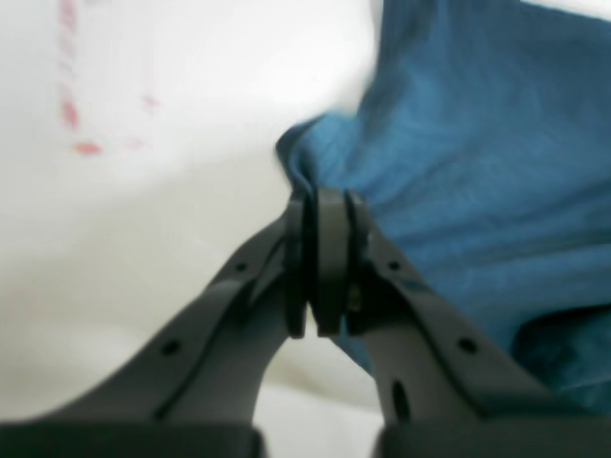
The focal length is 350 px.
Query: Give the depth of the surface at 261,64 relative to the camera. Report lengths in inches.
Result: 11.6 inches or so.
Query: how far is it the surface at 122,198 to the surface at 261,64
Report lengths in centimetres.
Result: I'd say 16.4 centimetres.
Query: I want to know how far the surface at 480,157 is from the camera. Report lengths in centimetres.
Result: It's 22.6 centimetres away.
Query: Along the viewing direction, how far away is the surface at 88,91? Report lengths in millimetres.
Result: Approximately 321 millimetres.
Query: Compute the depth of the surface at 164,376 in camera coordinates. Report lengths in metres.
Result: The surface at 164,376 sits about 0.057 metres away.
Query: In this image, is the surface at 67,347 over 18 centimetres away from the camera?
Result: yes
